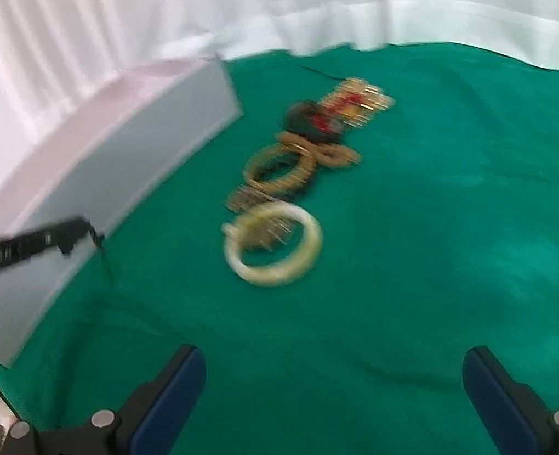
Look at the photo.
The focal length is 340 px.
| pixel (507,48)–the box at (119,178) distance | 23.8 inches |
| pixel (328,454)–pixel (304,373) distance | 2.1 inches |
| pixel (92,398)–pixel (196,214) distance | 8.0 inches |
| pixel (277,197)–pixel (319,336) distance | 5.5 inches |
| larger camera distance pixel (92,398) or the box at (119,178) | the box at (119,178) |
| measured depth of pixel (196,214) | 13.1 inches |
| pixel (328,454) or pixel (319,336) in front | pixel (328,454) |
